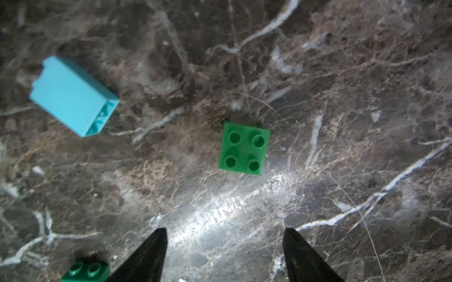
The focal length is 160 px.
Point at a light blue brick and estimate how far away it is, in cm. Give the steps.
Position in the image: (74, 95)
Endpoints: (55, 118), (88, 73)
Apparent size = √((88 - 55)² + (118 - 73)²) = 56 px
True size ≈ 3.6 cm
Distance from the camera = focal length × true size / apparent size = 160 × 3.6 / 56 = 10.3 cm
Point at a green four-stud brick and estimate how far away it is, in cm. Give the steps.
Position in the image: (244, 149)
Endpoints: (221, 144), (266, 153)
Apparent size = √((266 - 221)² + (153 - 144)²) = 46 px
True size ≈ 3.1 cm
Distance from the camera = focal length × true size / apparent size = 160 × 3.1 / 46 = 10.8 cm
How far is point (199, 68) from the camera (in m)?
0.12
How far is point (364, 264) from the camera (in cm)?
16.1
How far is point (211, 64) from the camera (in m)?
0.12
